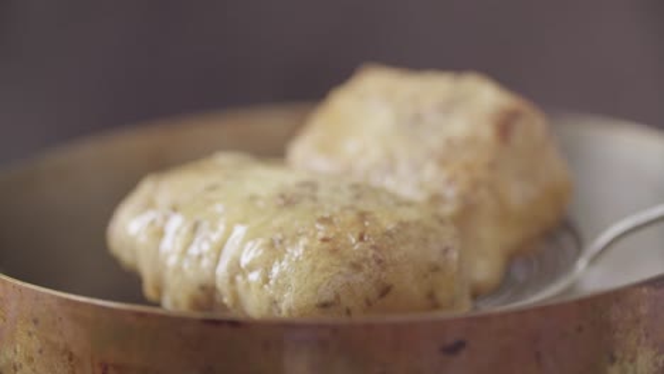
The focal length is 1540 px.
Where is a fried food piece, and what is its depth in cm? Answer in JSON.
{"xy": [284, 244], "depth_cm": 40.8}
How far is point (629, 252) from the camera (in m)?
0.52
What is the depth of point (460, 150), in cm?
49.2
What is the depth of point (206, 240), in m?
0.42
